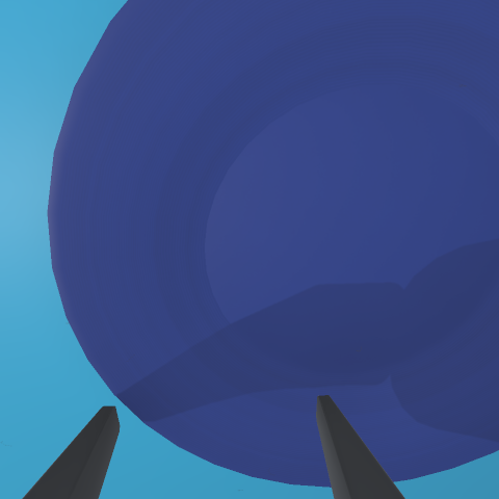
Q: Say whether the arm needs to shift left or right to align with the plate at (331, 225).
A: right
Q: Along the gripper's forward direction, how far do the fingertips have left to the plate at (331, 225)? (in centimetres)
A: 2.1 centimetres
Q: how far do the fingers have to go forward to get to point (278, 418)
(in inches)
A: 0.5 inches
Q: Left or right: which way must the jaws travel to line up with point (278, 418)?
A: right
